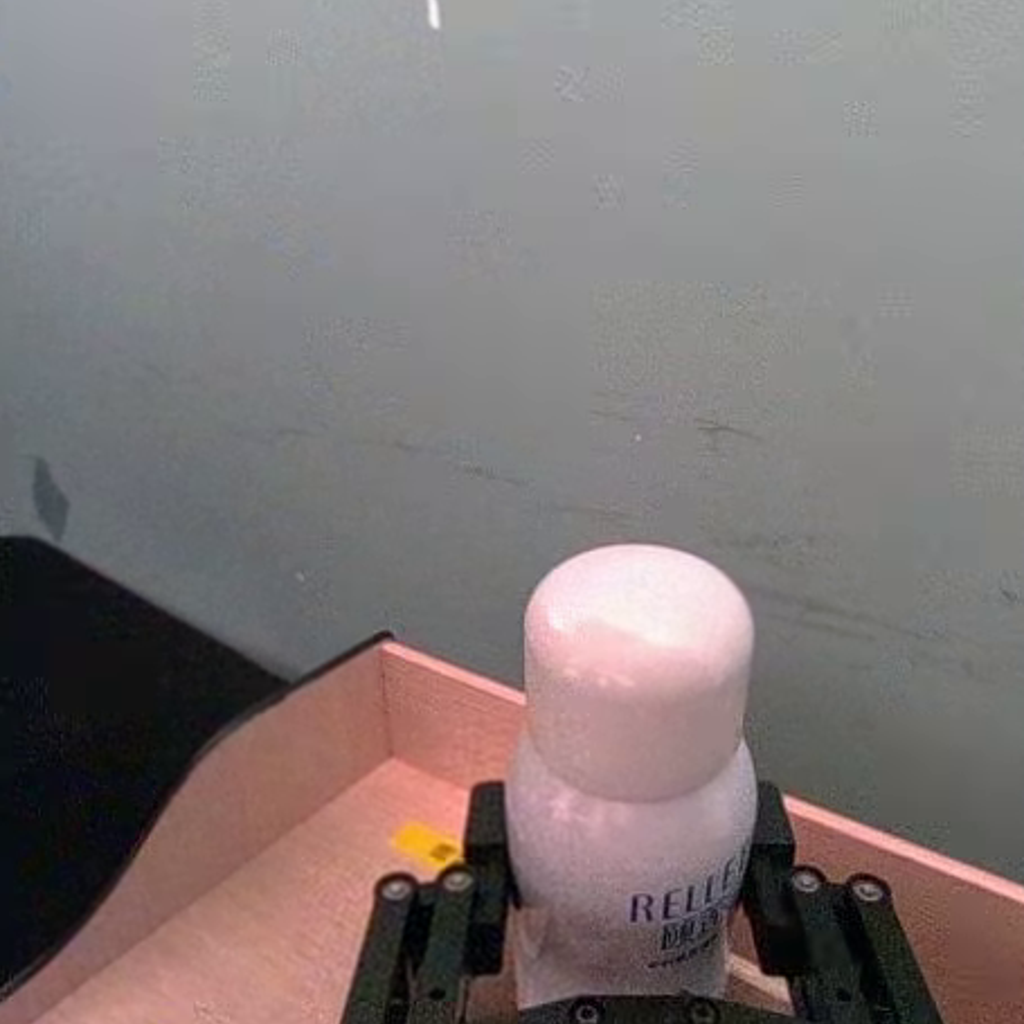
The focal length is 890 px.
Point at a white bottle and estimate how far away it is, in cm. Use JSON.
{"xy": [631, 770], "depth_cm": 12.3}
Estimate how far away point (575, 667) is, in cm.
11.9
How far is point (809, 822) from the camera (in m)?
0.258
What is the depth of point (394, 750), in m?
0.364
